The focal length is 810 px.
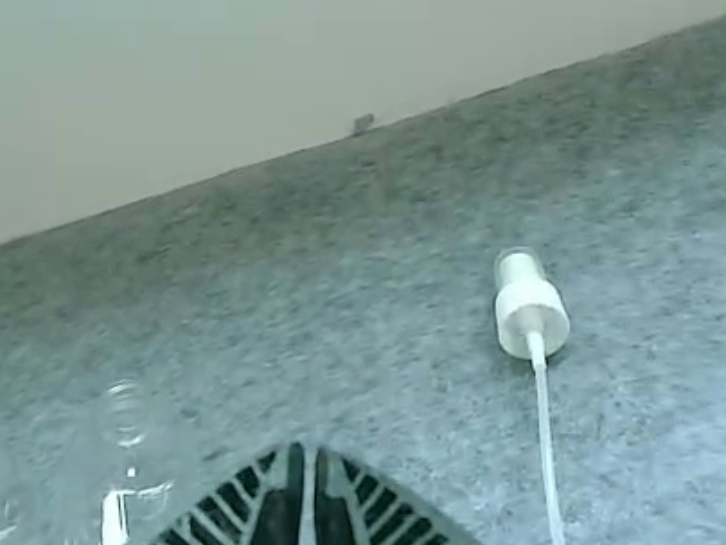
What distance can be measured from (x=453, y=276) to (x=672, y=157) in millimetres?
108

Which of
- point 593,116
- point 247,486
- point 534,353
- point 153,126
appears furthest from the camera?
point 153,126

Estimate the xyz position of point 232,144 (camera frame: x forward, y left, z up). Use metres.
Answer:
(0.430, 0.069, 0.067)

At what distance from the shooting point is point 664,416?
237 mm

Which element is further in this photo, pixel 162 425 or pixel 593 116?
pixel 593 116

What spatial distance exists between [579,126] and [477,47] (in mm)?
75

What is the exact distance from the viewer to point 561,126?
0.382m

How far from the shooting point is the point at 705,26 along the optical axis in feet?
1.390

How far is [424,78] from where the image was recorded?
423 millimetres

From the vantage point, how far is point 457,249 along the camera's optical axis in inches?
13.01

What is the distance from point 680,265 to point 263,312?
16.0cm

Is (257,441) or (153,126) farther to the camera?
(153,126)

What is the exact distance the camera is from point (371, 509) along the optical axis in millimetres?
108

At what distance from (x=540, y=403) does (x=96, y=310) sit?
211 mm

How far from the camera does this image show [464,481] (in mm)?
237

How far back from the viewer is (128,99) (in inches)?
16.12

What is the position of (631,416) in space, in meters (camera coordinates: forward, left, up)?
(0.241, -0.080, -0.043)

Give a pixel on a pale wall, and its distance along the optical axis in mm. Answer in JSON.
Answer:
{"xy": [218, 20], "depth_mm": 393}
